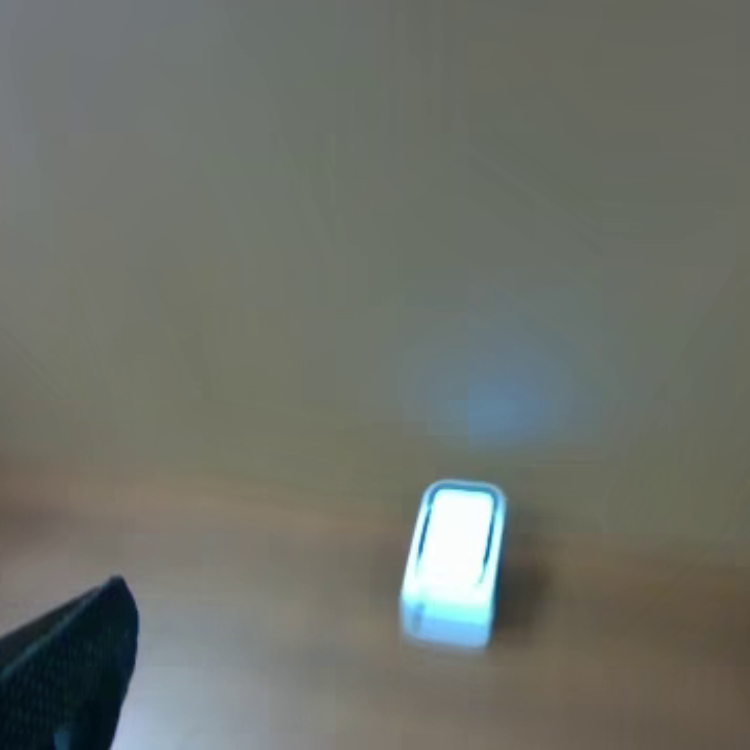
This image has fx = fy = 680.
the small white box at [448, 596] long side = 16 cm
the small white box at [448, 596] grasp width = 9 cm
